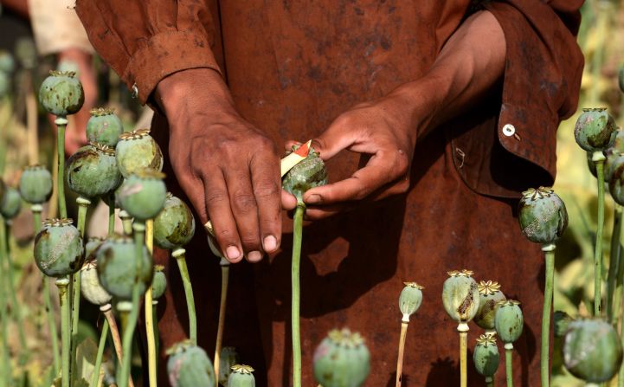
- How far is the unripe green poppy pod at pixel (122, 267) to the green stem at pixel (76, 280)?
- 0.34 metres.
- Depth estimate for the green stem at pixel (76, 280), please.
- 1.37 metres.
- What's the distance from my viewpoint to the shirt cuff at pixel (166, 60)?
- 1.47 metres.
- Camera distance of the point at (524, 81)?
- 1.55 metres.
